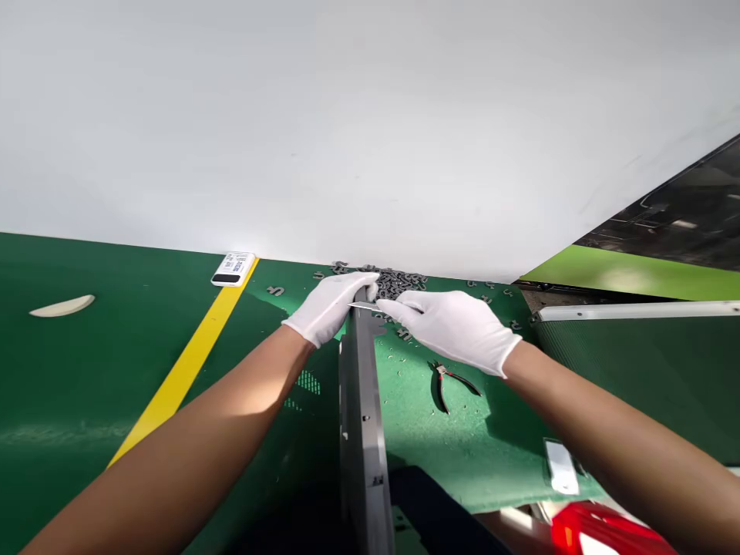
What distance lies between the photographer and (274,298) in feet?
2.30

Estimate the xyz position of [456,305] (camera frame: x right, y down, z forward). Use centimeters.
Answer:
(8.5, 3.7, 23.2)

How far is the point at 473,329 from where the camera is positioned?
0.22 metres

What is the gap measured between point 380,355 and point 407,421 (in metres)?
0.19

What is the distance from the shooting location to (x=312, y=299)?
0.997 ft

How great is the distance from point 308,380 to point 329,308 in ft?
1.30

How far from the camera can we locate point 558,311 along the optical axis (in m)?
0.67

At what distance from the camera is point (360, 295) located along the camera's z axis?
0.994 feet

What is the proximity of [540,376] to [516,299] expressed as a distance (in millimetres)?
758

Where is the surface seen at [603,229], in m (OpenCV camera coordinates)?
(1.263, -0.343, 1.184)

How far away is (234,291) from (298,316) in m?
0.49

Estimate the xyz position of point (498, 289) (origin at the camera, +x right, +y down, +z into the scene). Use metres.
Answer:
(0.478, 0.060, 0.858)

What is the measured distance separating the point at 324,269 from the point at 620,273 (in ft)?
5.47

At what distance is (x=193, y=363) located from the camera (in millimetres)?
565

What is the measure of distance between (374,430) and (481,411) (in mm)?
527

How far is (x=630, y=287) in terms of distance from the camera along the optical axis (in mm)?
1352

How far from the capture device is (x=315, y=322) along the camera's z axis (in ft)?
0.91

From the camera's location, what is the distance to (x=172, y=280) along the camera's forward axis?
2.350ft
